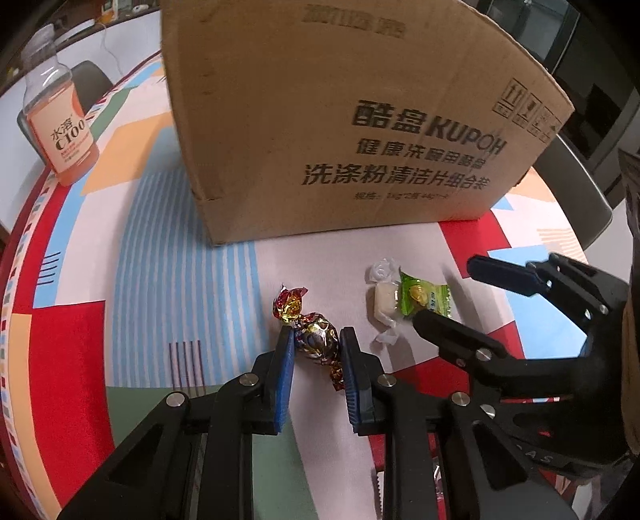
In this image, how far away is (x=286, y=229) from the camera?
0.145 meters

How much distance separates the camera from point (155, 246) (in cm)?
13.8

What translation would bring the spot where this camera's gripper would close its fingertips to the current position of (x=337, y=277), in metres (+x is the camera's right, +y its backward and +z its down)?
(0.012, -0.018, -0.032)

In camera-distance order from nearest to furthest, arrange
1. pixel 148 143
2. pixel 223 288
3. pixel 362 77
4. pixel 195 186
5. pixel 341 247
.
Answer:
1. pixel 362 77
2. pixel 195 186
3. pixel 223 288
4. pixel 341 247
5. pixel 148 143

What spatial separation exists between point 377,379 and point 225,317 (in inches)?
3.42

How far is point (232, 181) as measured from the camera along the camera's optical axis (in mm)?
97

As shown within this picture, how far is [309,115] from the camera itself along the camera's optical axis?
77 millimetres

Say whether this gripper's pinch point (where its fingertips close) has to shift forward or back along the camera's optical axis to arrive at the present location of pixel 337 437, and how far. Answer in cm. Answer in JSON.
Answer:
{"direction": "back", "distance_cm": 2.3}

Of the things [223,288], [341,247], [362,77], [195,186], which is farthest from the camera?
[341,247]

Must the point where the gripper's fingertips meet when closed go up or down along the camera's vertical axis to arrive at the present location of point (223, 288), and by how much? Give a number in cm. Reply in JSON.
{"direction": "up", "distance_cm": 2.5}

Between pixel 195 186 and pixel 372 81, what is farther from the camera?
pixel 195 186

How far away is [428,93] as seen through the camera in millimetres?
72

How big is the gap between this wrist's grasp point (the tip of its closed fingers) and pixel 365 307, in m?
0.034

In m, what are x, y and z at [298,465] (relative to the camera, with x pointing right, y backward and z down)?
(-0.010, -0.097, 0.099)

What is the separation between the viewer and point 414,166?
0.114 metres

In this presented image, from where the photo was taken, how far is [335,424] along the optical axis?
0.110 metres

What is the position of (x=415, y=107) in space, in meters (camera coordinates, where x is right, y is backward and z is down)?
(0.040, -0.078, -0.068)

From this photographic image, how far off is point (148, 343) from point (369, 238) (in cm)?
15.5

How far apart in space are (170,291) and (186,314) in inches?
0.75

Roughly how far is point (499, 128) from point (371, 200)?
9.0cm

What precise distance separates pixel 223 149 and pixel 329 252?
0.304 feet

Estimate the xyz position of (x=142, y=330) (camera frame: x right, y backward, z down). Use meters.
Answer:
(-0.101, -0.113, 0.034)

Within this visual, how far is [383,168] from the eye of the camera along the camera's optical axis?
4.39 inches

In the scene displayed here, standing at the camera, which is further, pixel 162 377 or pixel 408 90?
pixel 162 377

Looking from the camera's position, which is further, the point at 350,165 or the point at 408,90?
the point at 350,165

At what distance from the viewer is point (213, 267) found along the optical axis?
13.8cm
